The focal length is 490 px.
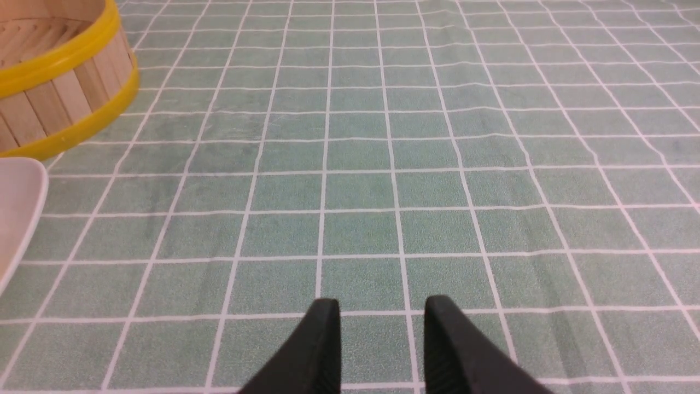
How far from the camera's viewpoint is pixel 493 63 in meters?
0.467

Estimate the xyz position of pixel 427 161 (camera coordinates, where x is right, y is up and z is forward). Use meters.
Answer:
(0.048, 0.032, 0.357)

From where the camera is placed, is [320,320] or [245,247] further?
[245,247]

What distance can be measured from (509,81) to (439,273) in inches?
9.29

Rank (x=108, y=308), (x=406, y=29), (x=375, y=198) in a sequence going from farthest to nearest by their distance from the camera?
(x=406, y=29) → (x=375, y=198) → (x=108, y=308)

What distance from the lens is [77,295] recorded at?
0.887 ft

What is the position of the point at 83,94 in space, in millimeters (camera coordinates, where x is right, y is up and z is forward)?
(-204, 82, 367)

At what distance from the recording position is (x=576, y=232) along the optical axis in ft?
0.998

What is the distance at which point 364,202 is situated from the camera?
0.325 meters

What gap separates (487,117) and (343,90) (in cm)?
12.6

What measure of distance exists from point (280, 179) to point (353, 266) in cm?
9.4

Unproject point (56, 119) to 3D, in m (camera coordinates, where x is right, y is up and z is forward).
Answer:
(-0.217, 0.062, 0.356)

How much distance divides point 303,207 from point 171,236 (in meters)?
0.082

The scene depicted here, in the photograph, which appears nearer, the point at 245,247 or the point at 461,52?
the point at 245,247

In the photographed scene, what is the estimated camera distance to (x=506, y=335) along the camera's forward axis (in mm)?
250

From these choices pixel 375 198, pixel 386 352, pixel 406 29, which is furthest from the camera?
pixel 406 29

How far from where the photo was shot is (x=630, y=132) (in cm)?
38.2

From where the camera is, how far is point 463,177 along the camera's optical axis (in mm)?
344

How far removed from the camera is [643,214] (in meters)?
0.316

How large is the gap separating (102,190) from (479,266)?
251 millimetres

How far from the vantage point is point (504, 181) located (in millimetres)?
340

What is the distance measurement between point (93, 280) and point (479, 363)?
0.257 m

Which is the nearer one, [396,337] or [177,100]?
[396,337]
